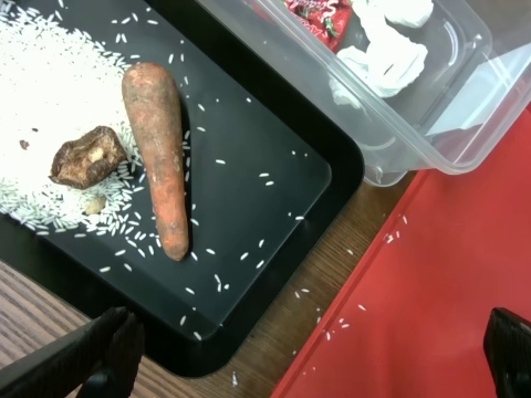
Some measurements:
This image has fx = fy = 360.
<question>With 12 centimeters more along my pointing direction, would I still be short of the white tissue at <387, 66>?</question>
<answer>yes</answer>
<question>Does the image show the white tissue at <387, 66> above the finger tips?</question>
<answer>yes</answer>
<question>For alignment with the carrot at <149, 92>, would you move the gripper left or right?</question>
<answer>left</answer>
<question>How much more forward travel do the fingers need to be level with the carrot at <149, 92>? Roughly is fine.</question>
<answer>~15 centimeters</answer>
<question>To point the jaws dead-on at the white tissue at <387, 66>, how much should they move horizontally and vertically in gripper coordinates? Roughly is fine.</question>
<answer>6 centimeters right, 4 centimeters up</answer>
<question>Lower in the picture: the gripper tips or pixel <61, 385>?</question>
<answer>pixel <61, 385></answer>
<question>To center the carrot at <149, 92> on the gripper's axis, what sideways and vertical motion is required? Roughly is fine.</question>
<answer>10 centimeters left, 4 centimeters up</answer>
